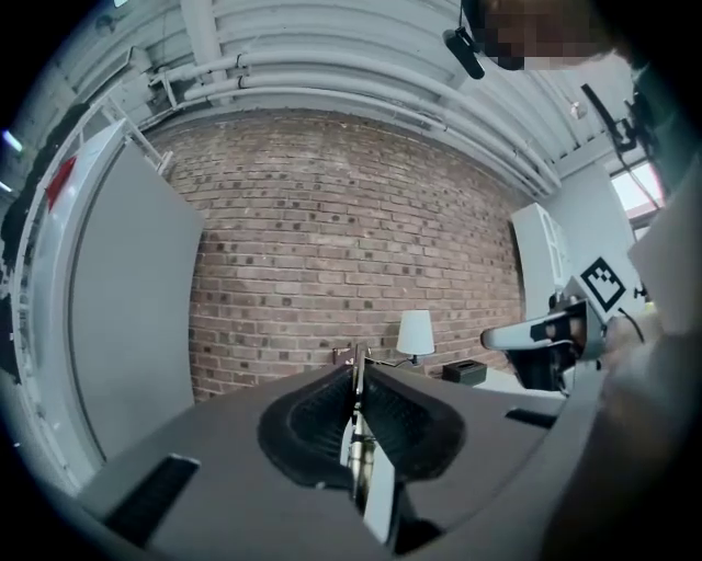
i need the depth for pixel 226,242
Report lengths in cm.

It's roughly 65.0 cm from the lens.

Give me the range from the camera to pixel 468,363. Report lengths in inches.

The camera is 27.3 in from pixel 468,363.

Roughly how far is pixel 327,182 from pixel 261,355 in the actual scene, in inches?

35.4 in

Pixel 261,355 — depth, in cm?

I'd say 61.6 cm.

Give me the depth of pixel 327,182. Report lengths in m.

Pixel 327,182 sits about 0.797 m away.

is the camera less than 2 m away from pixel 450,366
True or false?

true

